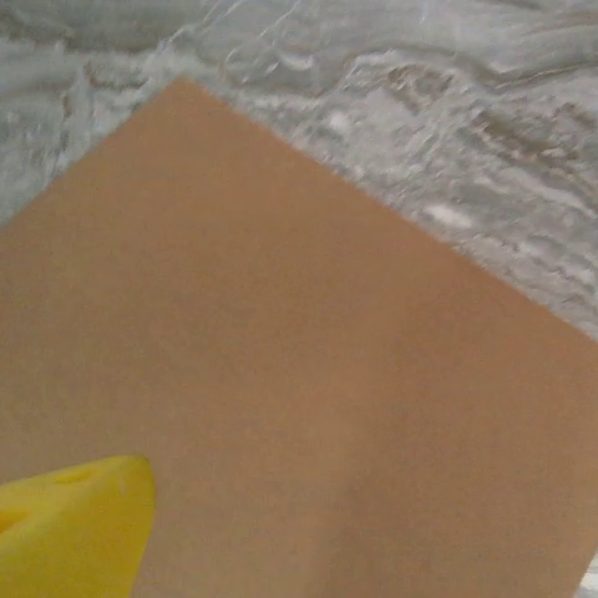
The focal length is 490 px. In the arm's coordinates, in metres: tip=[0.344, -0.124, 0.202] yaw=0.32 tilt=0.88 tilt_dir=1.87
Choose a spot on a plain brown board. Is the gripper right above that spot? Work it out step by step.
Plain brown board: at (360, 417)
Going straight down, the gripper lands at: (371, 510)
Gap right in the picture ≈ -0.006 m
Gap up in the picture ≈ 0.049 m
Picture right, in the arm's axes = (cos(yaw), sin(yaw)) = (cos(0.32), sin(0.32)) = (0.949, 0.315)
Picture up, in the arm's axes = (-sin(yaw), cos(yaw)) = (-0.315, 0.949)
Move = gap right × picture right + gap up × picture up = -0.006 × (0.949, 0.315) + 0.049 × (-0.315, 0.949) = (-0.021, 0.045) m
Target = tip + move = (0.344, -0.124) + (-0.021, 0.045) = (0.323, -0.079) m
Distance to move = √((-0.021)² + 0.045²) = 0.050 m
Lined up (within 0.02 m)? 0.050 ≥ 0.02, so no
